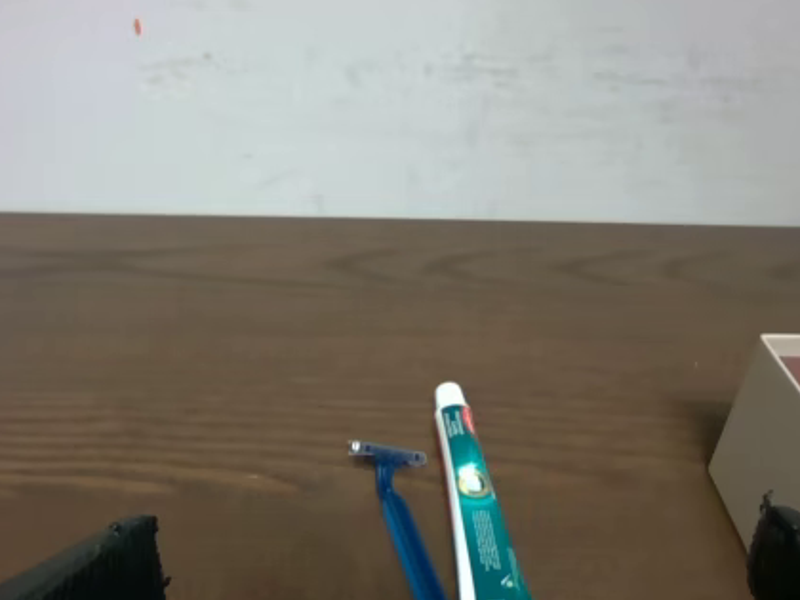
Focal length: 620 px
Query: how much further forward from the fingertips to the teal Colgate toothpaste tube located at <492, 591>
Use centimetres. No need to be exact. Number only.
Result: 12
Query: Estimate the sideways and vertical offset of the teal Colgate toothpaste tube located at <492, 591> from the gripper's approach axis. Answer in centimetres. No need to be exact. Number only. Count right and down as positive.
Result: [2, 15]
